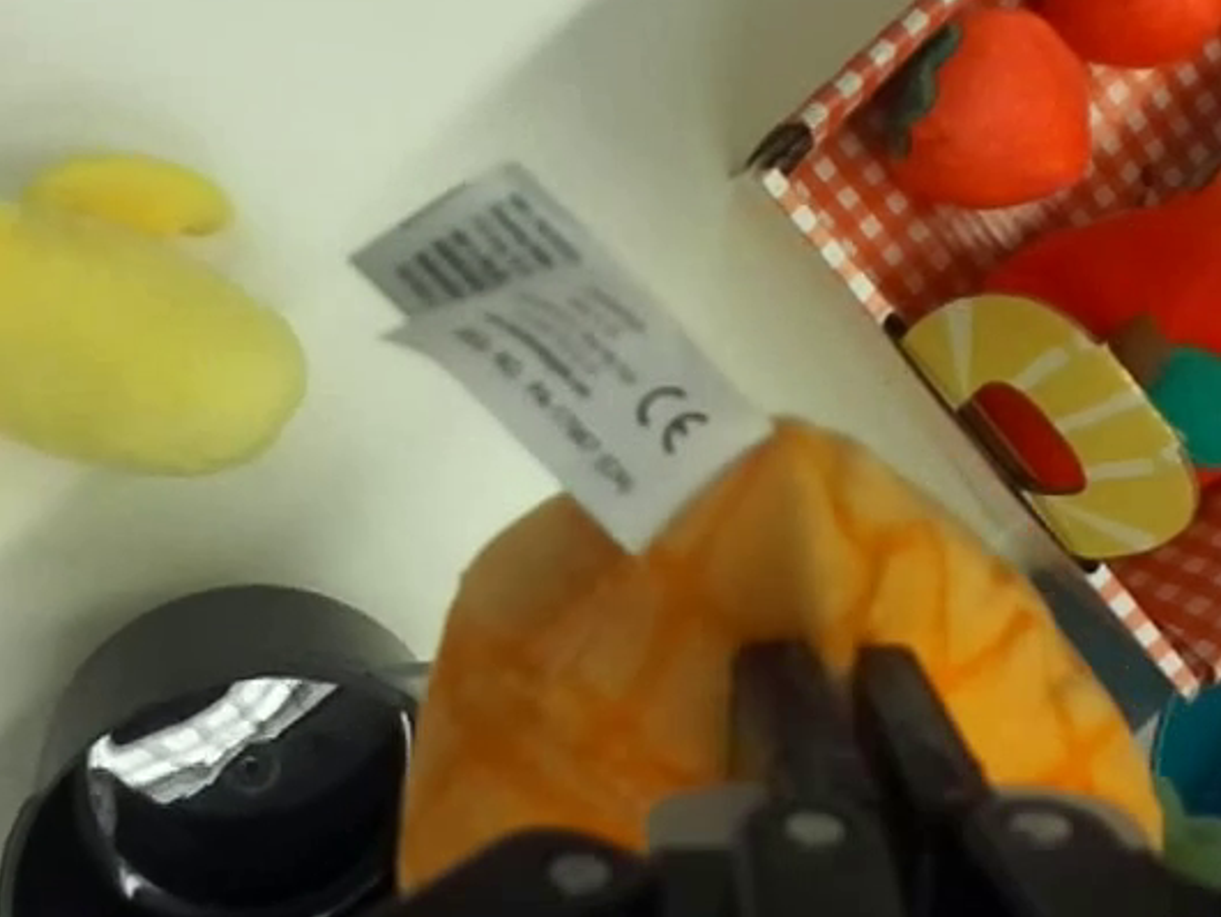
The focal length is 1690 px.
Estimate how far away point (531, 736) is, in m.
0.171
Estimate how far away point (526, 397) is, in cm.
17.4
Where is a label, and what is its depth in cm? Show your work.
Location: (537, 321)
Edge pixels: (491, 412), (630, 278)
Span in the image = sqrt((630 - 491)^2 + (412 - 278)^2) = 193 px
Actual span: about 2.1 cm
Depth = focal length * actual span / span in the image = 1690 * 2.1 / 193 = 18.4 cm
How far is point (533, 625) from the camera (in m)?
0.178
